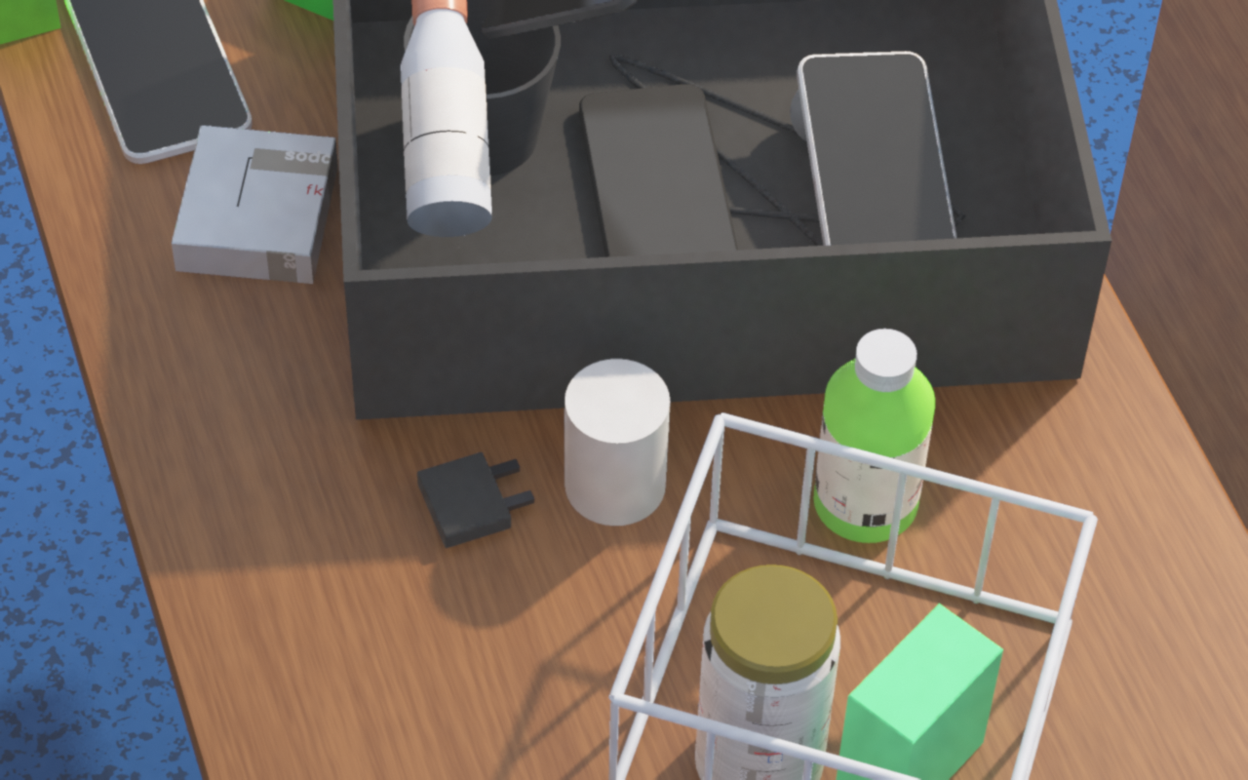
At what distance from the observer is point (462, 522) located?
1.649 m

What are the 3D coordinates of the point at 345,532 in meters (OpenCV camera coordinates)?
(-0.148, 0.076, 1.659)

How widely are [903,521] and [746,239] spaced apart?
213 millimetres

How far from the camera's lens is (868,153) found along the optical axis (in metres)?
1.767

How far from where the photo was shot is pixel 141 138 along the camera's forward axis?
5.944ft

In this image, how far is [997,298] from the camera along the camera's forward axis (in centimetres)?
166.2

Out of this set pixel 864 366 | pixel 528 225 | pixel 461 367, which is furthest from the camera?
pixel 528 225

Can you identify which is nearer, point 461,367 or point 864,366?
point 864,366

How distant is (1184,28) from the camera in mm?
2368

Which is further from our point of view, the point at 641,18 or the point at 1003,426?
the point at 641,18

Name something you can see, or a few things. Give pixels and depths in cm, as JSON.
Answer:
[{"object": "plug", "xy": [469, 498], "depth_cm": 165.8}, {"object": "jar", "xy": [768, 671], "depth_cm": 145.3}]

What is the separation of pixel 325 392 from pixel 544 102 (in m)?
0.212

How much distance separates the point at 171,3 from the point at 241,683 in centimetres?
47.7

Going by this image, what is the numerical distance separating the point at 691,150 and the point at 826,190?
9.2 cm

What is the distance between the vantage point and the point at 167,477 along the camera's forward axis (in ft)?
5.508

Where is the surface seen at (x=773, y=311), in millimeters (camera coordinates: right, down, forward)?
(79, -42, 1655)

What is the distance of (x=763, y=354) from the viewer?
66.32 inches

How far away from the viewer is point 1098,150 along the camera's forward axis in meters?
2.808
